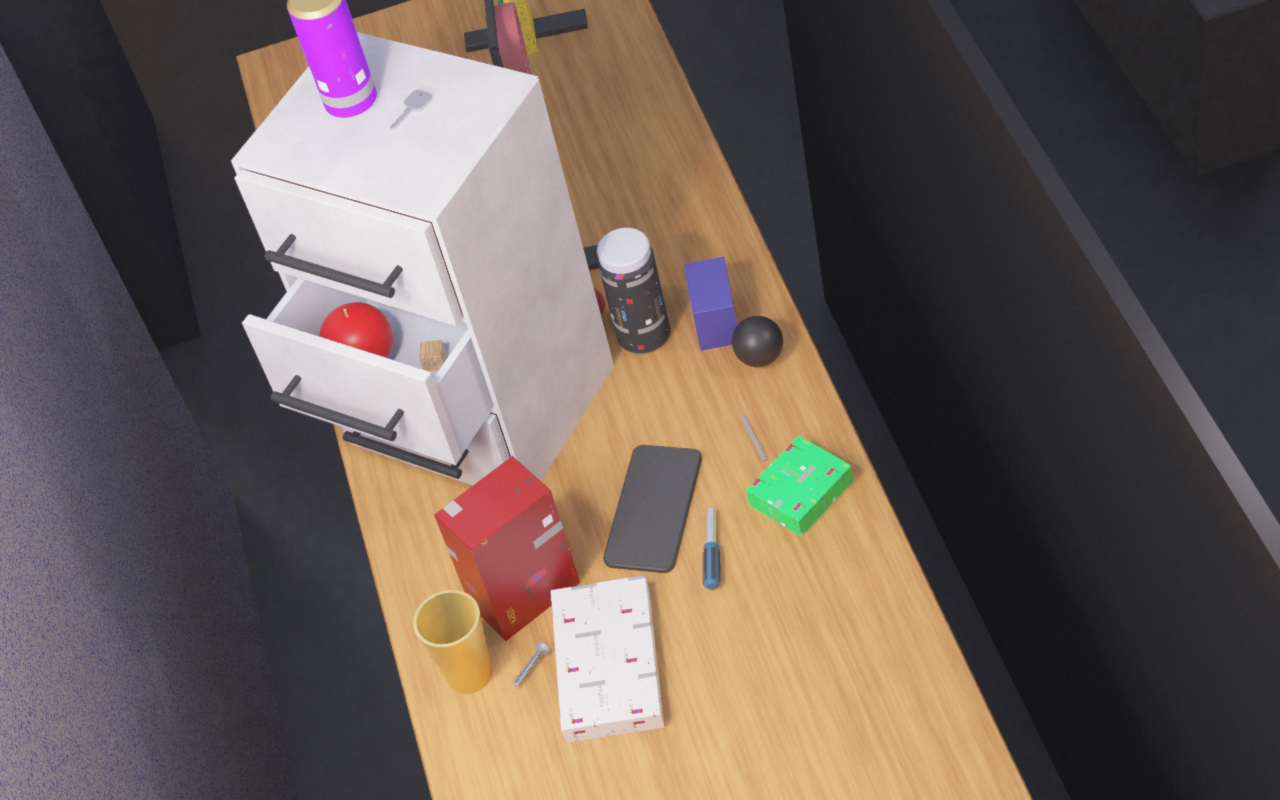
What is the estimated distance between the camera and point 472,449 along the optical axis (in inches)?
88.34

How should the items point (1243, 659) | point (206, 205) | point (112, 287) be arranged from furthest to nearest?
point (206, 205), point (112, 287), point (1243, 659)

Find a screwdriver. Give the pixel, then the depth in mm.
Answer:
(711,553), 2189 mm

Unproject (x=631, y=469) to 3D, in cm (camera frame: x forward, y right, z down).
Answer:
(228.5, -0.9, 7.4)

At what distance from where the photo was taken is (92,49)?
355.5cm

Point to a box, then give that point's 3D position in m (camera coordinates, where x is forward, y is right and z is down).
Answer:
(799, 485), at (2.211, 0.164, 0.088)

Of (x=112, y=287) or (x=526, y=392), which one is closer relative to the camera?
(x=526, y=392)

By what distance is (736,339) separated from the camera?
2328 millimetres

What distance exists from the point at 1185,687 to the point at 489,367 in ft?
2.529

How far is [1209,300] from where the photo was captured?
3.415 m

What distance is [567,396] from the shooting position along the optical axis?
90.79 inches

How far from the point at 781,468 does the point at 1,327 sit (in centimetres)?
81.2

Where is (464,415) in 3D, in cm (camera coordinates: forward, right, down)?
(213.5, -17.5, 1.5)

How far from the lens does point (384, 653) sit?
3.239 metres

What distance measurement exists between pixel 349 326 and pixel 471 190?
0.855ft

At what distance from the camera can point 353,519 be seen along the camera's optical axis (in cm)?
341.2

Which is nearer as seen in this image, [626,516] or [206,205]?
[626,516]

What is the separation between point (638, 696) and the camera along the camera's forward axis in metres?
2.085

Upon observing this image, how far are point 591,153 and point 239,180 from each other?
65.3 cm
